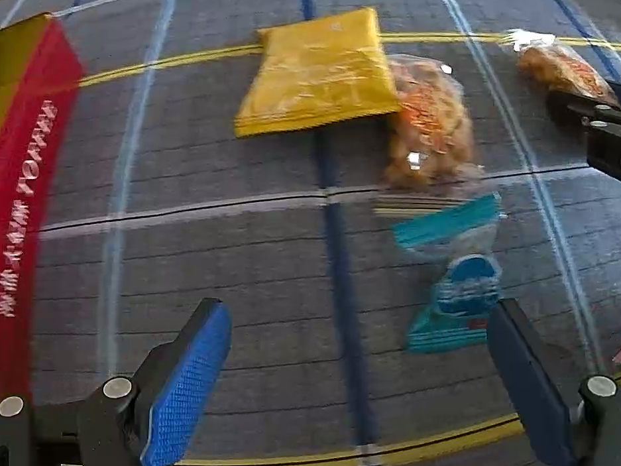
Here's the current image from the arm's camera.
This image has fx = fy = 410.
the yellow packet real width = 65 mm.
